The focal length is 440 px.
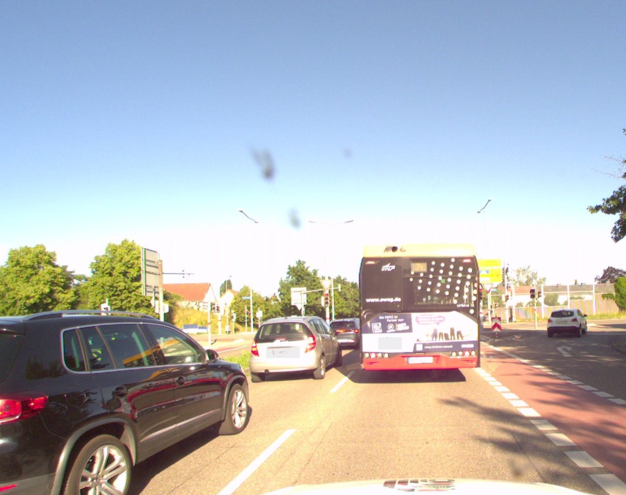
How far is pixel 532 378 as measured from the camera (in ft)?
29.2

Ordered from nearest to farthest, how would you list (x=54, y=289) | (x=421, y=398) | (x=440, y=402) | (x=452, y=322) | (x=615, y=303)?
(x=440, y=402)
(x=421, y=398)
(x=452, y=322)
(x=615, y=303)
(x=54, y=289)

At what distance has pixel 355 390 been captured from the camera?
341 inches

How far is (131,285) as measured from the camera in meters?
62.3

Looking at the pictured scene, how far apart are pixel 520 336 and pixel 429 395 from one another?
18449 mm

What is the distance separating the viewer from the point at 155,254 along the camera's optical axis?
1439 inches

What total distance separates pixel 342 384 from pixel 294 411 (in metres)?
2.69

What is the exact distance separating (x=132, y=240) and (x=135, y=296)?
773cm

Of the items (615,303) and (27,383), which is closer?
(27,383)

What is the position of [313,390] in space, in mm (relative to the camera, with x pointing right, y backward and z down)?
(51, -9095, 2934)

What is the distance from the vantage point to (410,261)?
902cm

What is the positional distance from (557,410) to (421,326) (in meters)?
3.74

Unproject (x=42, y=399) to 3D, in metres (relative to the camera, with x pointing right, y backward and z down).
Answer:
(-1.79, -3.38, 1.05)

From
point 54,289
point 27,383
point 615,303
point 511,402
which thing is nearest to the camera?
point 27,383

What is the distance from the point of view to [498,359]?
1293 cm

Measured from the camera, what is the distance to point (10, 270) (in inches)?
2500

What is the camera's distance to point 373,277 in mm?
9195

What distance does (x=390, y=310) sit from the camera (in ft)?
29.6

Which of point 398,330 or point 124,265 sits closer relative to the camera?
point 398,330

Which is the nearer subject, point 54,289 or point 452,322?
point 452,322

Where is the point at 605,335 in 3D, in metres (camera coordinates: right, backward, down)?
(15.87, -20.67, 4.53)

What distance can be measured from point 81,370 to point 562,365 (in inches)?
443

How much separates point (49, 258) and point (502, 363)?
68.7 meters
